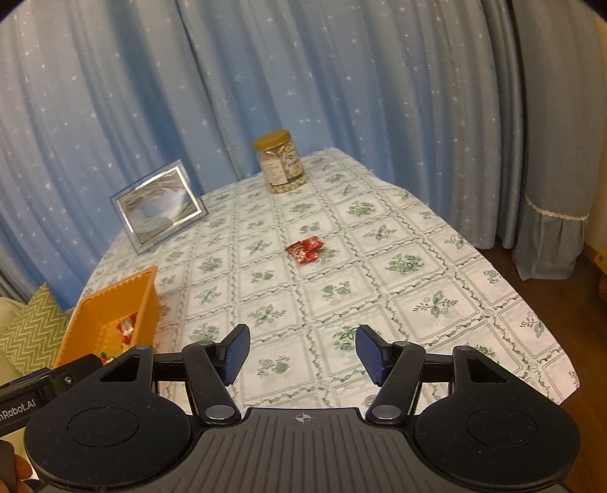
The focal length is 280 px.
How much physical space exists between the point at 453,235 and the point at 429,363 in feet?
1.208

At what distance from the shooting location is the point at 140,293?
0.467 metres

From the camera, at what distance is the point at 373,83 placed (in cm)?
84.5

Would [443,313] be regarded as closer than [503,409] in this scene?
No

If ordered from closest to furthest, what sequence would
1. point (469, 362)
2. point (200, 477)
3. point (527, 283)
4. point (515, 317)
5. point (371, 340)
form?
point (200, 477)
point (469, 362)
point (371, 340)
point (515, 317)
point (527, 283)

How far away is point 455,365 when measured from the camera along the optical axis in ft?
0.239

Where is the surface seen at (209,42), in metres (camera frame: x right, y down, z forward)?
(-0.283, -0.668, 0.632)

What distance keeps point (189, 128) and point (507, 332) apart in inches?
36.11

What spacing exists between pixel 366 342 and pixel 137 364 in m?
0.088

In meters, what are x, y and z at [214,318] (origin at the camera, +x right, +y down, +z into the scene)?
(-0.134, 0.085, 0.410)

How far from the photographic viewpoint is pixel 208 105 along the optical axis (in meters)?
0.752

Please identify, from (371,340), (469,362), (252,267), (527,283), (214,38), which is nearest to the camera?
(469,362)

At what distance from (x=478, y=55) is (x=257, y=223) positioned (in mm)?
1112

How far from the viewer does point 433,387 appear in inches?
8.69

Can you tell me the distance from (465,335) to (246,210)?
55.6 cm

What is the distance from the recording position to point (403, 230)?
1.437 ft

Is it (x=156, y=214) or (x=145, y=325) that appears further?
(x=156, y=214)

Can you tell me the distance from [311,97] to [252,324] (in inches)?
29.26

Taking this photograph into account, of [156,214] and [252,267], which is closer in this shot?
[252,267]

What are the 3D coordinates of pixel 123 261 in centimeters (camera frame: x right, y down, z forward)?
(-49.7, -0.2, 67.4)

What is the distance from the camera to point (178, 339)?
1.288ft

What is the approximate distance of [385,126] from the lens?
949 mm

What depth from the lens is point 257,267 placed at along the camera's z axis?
478 millimetres
